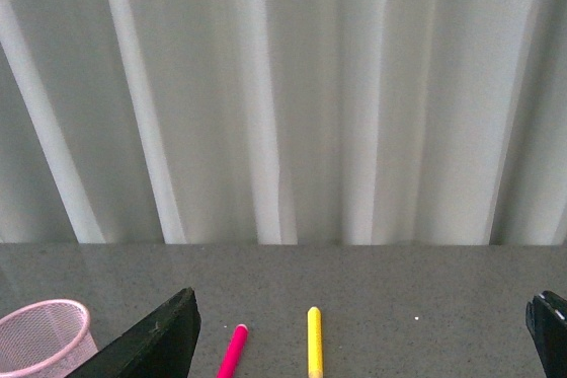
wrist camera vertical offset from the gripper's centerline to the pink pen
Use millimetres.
down: 284

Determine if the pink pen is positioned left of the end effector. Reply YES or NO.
YES

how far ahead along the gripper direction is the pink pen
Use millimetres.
200

